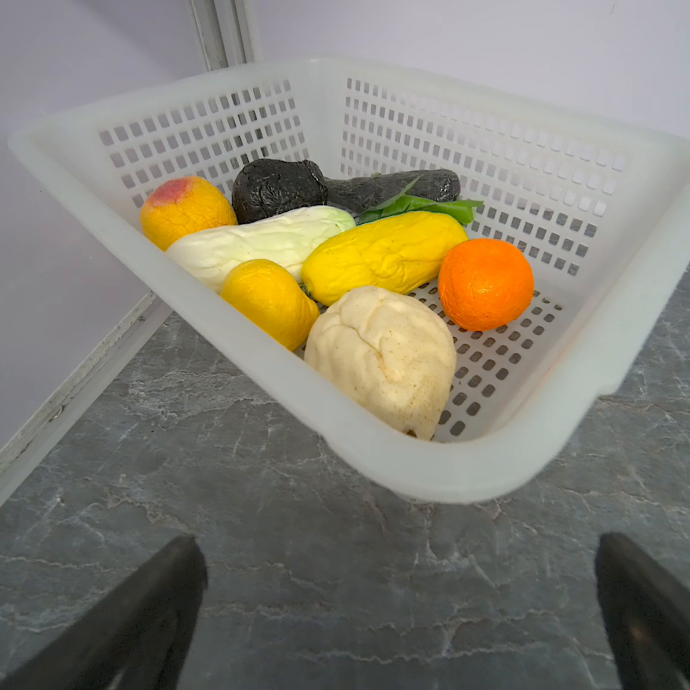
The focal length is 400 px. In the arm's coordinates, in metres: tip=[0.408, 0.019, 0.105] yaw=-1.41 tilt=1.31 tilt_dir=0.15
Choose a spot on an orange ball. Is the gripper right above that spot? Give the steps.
Orange ball: at (486, 287)
Spot straight below the gripper: (386, 661)
Gap right in the picture ≈ 0.060 m
Gap up in the picture ≈ 0.156 m
Picture right, in the arm's axes = (cos(yaw), sin(yaw)) = (cos(-1.41), sin(-1.41)) = (0.160, -0.987)
Picture up, in the arm's axes = (-sin(yaw), cos(yaw)) = (0.987, 0.160)
Move = gap right × picture right + gap up × picture up = 0.060 × (0.160, -0.987) + 0.156 × (0.987, 0.160) = (0.164, -0.034) m
Target = tip + move = (0.408, 0.019) + (0.164, -0.034) = (0.572, -0.015) m
Distance to move = √(0.164² + (-0.034)²) = 0.167 m
Lined up (within 0.02 m)? 0.167 ≥ 0.02, so no
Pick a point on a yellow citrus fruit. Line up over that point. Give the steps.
Yellow citrus fruit: at (260, 287)
Spot straight below the gripper: (386, 661)
Gap right in the picture ≈ -0.069 m
Gap up in the picture ≈ 0.145 m
Picture right, in the arm's axes = (cos(yaw), sin(yaw)) = (cos(-1.41), sin(-1.41)) = (0.160, -0.987)
Picture up, in the arm's axes = (-sin(yaw), cos(yaw)) = (0.987, 0.160)
Move = gap right × picture right + gap up × picture up = -0.069 × (0.160, -0.987) + 0.145 × (0.987, 0.160) = (0.132, 0.091) m
Target = tip + move = (0.408, 0.019) + (0.132, 0.091) = (0.540, 0.110) m
Distance to move = √(0.132² + 0.091²) = 0.160 m
Already lined up (within 0.02 m)? 0.160 ≥ 0.02, so no
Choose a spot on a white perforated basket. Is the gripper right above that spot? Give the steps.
White perforated basket: at (597, 193)
Spot straight below the gripper: (386, 661)
Gap right in the picture ≈ 0.138 m
Gap up in the picture ≈ 0.212 m
Picture right, in the arm's axes = (cos(yaw), sin(yaw)) = (cos(-1.41), sin(-1.41)) = (0.160, -0.987)
Picture up, in the arm's axes = (-sin(yaw), cos(yaw)) = (0.987, 0.160)
Move = gap right × picture right + gap up × picture up = 0.138 × (0.160, -0.987) + 0.212 × (0.987, 0.160) = (0.231, -0.102) m
Target = tip + move = (0.408, 0.019) + (0.231, -0.102) = (0.639, -0.083) m
Distance to move = √(0.231² + (-0.102)²) = 0.253 m
Lined up (within 0.02 m)? 0.253 ≥ 0.02, so no
